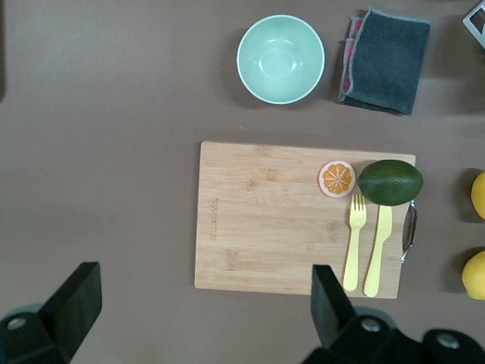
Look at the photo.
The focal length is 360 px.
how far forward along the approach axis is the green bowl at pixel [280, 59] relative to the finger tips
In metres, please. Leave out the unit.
0.382
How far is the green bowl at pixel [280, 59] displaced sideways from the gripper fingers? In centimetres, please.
right by 8.4
